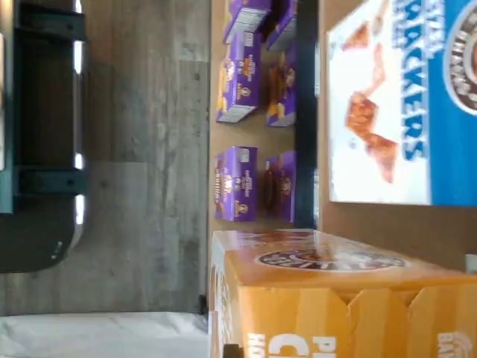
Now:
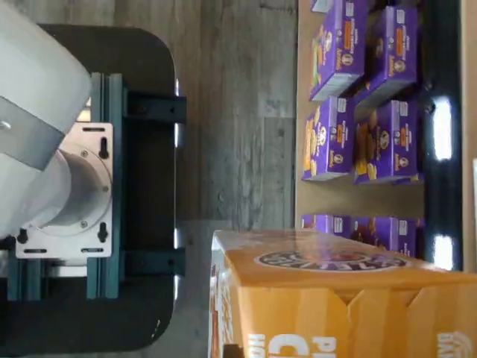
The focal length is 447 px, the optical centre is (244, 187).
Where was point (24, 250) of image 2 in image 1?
out of view
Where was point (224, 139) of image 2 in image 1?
[138, 80]
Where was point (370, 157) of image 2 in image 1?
[279, 97]
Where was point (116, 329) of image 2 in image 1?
[13, 250]
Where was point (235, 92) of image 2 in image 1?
[149, 33]
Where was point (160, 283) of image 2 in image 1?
[60, 206]
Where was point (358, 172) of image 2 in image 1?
[270, 114]
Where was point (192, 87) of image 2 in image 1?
[104, 25]
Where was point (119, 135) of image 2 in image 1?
[11, 46]
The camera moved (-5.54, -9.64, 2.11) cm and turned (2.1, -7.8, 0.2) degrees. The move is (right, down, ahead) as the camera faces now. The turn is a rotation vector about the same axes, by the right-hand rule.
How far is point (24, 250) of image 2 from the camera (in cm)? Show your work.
Same point in image 1: out of view, so can't triangulate
Depth ≈ 62.4 cm
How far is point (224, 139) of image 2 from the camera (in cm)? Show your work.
Same point in image 1: (138, 80)
Lens distortion: small
Corrected for the turn = (138, 80) rotated by (-2.1, 7.8, -0.2) degrees = (201, 100)
Parallax in y = 100 - 139 = -39 px
Pixels from centre = 100 - 187 = -87 px
Depth = (focal length × move down - pixels from centre × move ahead) / parallax = (447 × (-9.64) - (-87) × 2.11) / (-39) = (-4309.08 - (-183.57)) / (-39) = -4125.51 / (-39) = 105.8 cm
